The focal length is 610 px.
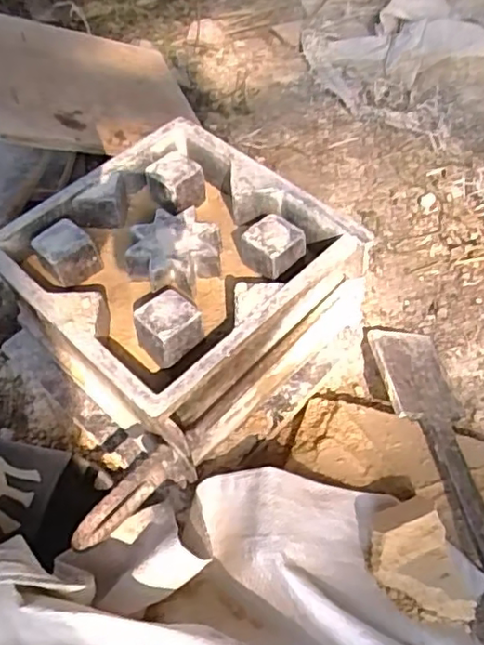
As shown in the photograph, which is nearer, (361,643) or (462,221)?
(361,643)

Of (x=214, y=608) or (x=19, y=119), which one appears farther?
(x=19, y=119)

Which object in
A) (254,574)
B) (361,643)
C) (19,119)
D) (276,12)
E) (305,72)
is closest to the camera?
(361,643)

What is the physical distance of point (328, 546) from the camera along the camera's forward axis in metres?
0.447

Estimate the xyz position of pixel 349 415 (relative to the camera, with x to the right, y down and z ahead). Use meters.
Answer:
(0.092, 0.079, 0.525)

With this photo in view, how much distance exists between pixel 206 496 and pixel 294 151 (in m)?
0.465

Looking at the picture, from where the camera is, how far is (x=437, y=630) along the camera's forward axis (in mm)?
426

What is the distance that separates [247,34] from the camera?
922mm

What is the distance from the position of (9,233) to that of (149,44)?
519 mm

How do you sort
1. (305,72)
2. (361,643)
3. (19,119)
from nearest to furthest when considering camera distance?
(361,643)
(19,119)
(305,72)

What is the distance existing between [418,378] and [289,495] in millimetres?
165

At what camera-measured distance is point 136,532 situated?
453mm

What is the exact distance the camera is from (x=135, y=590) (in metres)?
0.407

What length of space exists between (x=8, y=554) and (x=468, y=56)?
2.812 feet

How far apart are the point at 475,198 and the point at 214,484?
1.468ft

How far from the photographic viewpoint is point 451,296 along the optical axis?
2.033 ft

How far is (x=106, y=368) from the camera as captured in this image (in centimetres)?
43.3

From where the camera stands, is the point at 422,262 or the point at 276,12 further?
the point at 276,12

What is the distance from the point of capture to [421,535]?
1.405ft

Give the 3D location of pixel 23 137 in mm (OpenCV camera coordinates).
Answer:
(-224, -191, 628)

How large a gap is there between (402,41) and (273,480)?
0.659 metres

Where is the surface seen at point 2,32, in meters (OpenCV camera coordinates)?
(-0.280, -0.339, 0.709)

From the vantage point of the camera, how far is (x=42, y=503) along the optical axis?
464 millimetres
